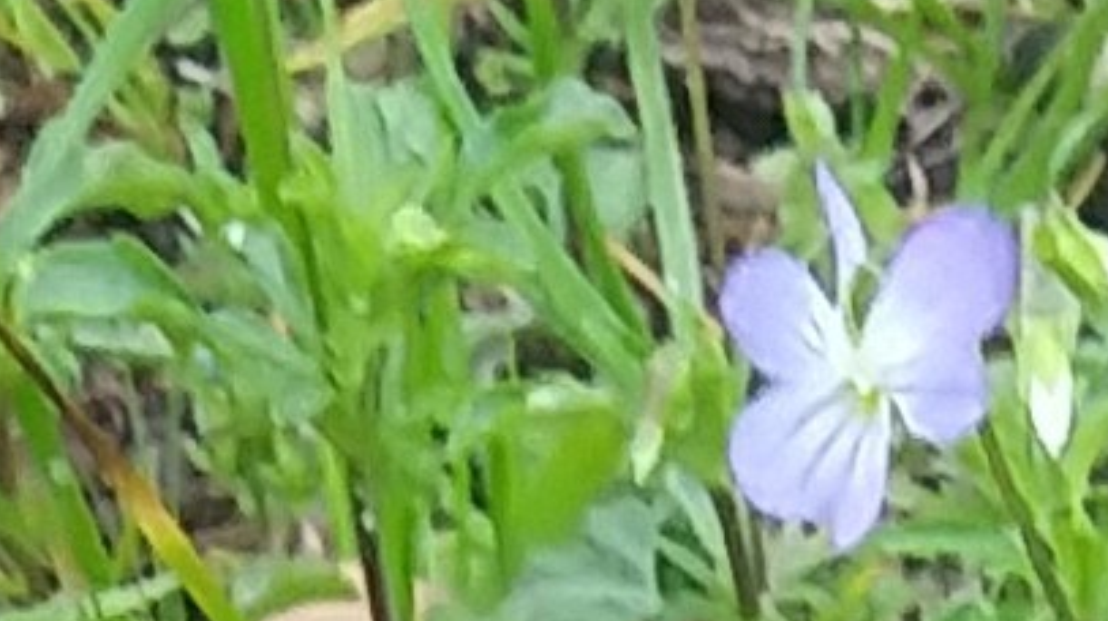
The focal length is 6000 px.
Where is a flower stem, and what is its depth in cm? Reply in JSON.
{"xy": [701, 156], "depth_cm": 31.2}
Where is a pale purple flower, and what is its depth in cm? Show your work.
Position in the image: (861, 363)
Opposite edges: (758, 513), (973, 202)
Apparent size = √((973 - 758)² + (513 - 202)²) = 378 px
Physical size ≈ 1.8 cm
Depth = focal length · physical size / apparent size = 6000 · 1.8 / 378 = 28.6 cm
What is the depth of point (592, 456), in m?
0.293
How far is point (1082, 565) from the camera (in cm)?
27.3
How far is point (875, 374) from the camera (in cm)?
28.0
